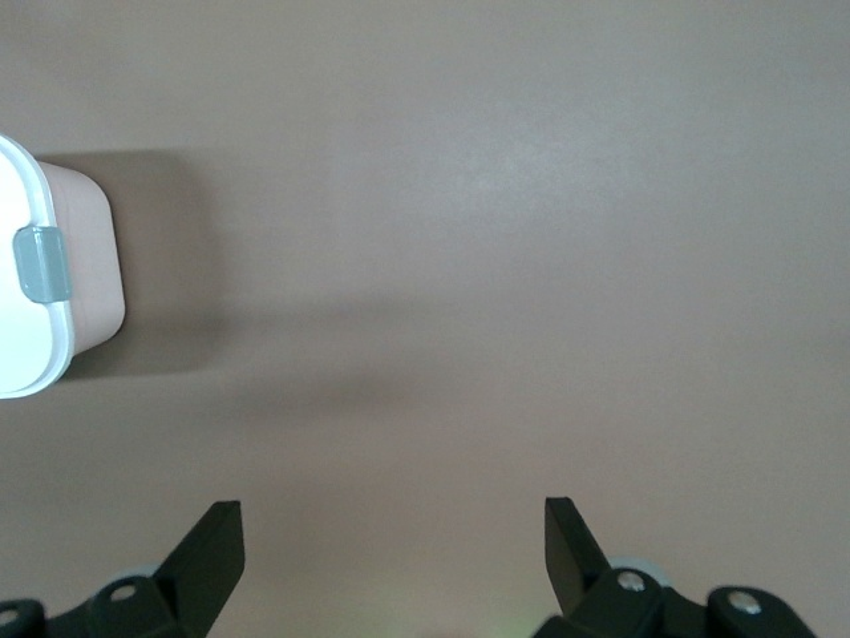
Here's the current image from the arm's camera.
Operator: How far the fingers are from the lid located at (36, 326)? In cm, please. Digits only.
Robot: 43.8
